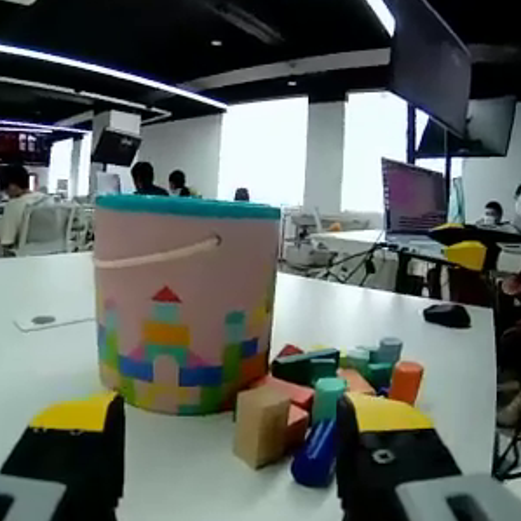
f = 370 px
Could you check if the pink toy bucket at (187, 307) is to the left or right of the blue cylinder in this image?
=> Left
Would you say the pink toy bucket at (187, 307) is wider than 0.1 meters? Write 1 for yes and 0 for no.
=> 1
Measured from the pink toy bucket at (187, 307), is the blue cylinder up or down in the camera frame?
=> Down
